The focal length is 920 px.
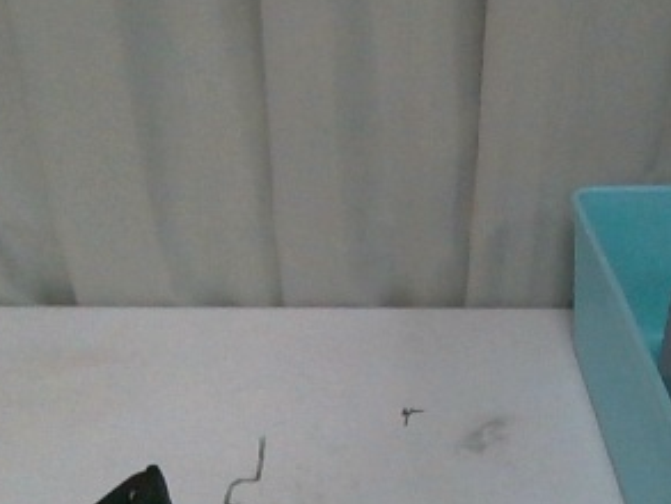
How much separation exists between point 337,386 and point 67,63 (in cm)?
23.3

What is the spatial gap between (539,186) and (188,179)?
0.690ft

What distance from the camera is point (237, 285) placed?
61.1cm

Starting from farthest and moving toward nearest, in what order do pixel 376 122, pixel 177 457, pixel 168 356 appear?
pixel 168 356
pixel 376 122
pixel 177 457

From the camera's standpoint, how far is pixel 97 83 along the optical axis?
1.719 feet

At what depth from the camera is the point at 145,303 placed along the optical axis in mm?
622

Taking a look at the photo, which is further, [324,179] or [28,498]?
[324,179]

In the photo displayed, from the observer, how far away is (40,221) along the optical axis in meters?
0.601

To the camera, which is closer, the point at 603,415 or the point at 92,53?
the point at 603,415

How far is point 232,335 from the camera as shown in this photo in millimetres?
593

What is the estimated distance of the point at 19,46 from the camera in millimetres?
516

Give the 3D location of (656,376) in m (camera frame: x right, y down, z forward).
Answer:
(0.134, 0.052, 0.369)

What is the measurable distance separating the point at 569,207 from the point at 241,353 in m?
0.221

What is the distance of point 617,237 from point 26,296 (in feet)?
1.273

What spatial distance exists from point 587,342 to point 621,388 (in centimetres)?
8.0

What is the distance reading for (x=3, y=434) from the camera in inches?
20.57

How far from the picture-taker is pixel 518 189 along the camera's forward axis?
543 mm

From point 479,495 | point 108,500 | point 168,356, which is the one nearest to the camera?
point 108,500

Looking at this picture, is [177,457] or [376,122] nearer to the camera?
[177,457]

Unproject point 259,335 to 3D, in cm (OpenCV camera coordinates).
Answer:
(-4.7, 5.4, 59.1)

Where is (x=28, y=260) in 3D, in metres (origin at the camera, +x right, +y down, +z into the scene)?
(-0.198, 0.006, 0.622)

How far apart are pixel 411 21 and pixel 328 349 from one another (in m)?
0.205

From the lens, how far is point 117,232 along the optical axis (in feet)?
1.916
